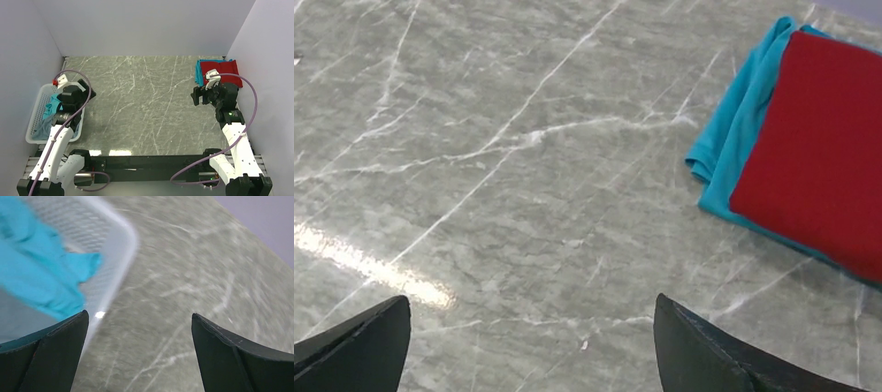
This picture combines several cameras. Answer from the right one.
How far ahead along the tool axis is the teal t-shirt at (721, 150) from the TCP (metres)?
Around 0.238 metres forward.
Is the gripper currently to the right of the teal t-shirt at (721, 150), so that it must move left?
no
